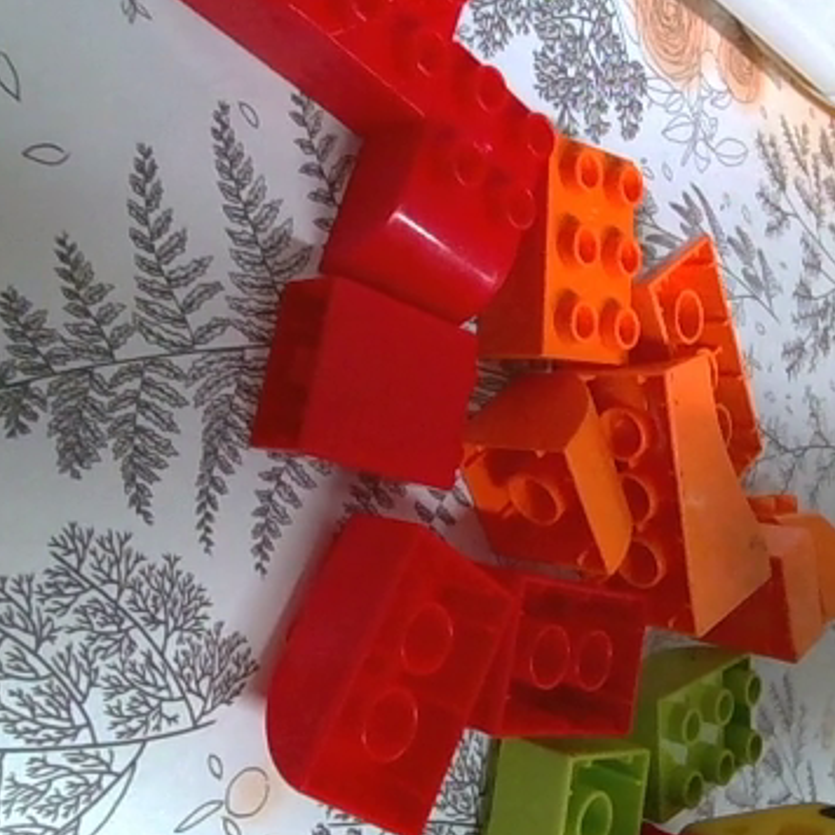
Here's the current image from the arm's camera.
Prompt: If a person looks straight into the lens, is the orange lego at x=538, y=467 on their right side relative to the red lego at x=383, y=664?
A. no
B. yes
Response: A

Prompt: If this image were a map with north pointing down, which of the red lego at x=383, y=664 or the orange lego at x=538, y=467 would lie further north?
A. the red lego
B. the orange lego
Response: A

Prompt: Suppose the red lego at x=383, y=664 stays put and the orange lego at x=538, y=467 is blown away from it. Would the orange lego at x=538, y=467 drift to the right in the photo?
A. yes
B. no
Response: A

